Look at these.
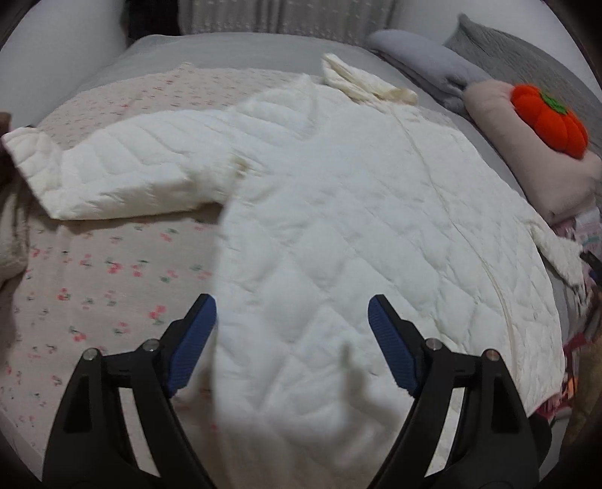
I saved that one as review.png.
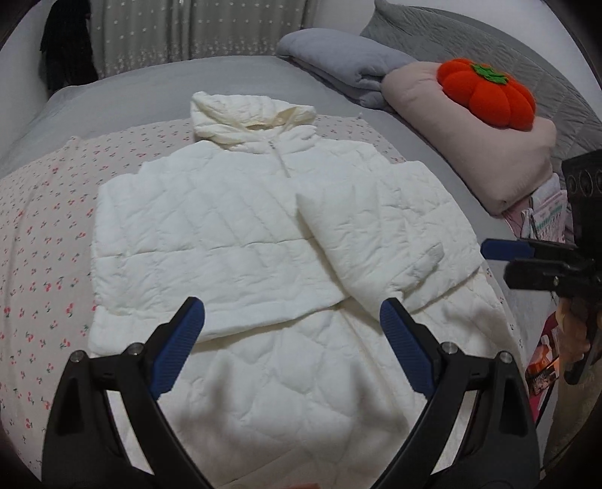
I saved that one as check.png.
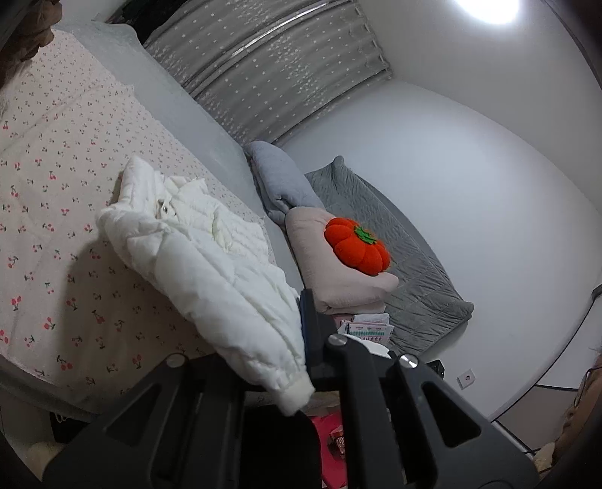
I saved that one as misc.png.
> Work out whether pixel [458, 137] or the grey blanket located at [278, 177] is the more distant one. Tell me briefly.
Pixel [458, 137] is farther.
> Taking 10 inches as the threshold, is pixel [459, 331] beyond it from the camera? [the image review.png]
No
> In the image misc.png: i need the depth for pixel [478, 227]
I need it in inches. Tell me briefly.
Maybe 44.6 inches.
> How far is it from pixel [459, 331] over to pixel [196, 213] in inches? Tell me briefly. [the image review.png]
I get 9.9 inches.
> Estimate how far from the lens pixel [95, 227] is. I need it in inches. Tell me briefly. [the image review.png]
The camera is 6.6 inches from pixel [95, 227].
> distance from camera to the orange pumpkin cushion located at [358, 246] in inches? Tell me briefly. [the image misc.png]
40.2 inches or so.
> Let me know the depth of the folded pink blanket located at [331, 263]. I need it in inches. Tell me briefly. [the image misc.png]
Around 37.5 inches.
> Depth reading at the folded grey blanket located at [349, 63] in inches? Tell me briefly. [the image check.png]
23.5 inches, roughly.
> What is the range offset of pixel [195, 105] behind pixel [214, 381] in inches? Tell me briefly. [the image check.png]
7.5 inches more distance.
